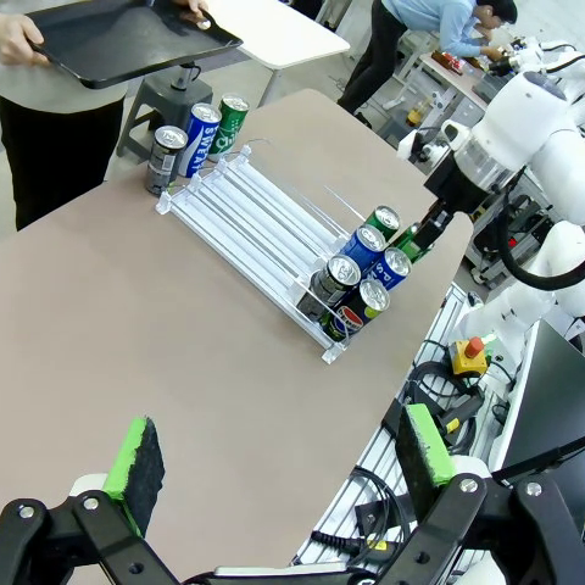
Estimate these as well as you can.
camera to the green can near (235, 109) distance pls 72.6 cm
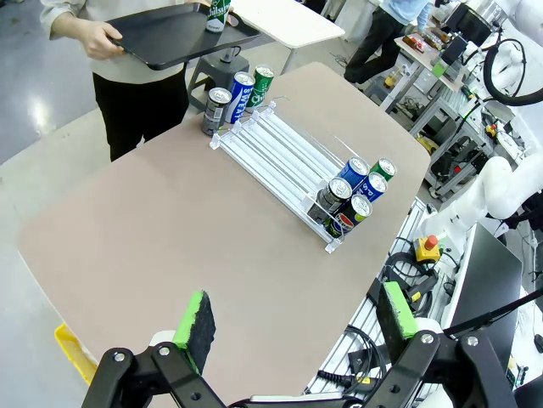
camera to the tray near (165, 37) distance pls 65.6 cm
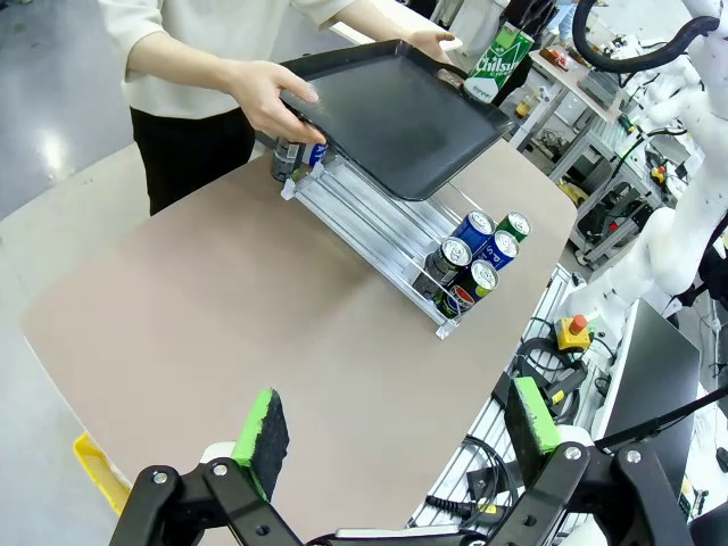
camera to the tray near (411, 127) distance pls 59.6 cm
